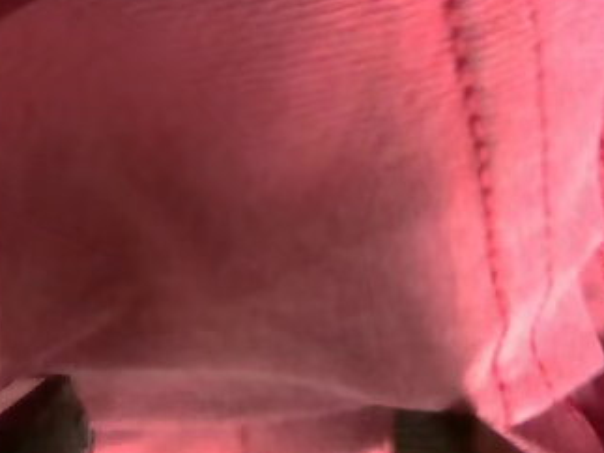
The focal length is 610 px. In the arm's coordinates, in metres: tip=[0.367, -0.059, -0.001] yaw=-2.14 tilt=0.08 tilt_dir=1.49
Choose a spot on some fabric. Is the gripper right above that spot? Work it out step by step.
Fabric: pixel (298, 141)
Going straight down, the gripper lands at: (234, 410)
Offset right in the picture ≈ 0.007 m
Offset up in the picture ≈ 0.047 m
Picture right, in the arm's axes = (cos(yaw), sin(yaw)) = (cos(-2.14), sin(-2.14)) = (-0.539, -0.842)
Picture up, in the arm's axes = (-sin(yaw), cos(yaw)) = (0.842, -0.539)
Move = offset right · picture right + offset up · picture up = 0.007 · (-0.539, -0.842) + 0.047 · (0.842, -0.539) = (0.036, -0.031) m
New position = tip + move = (0.367, -0.059) + (0.036, -0.031) = (0.403, -0.090) m
Distance to move = √(0.036² + (-0.031)²) = 0.048 m
Lined up (within 0.02 m)? 0.048 ≥ 0.02, so no
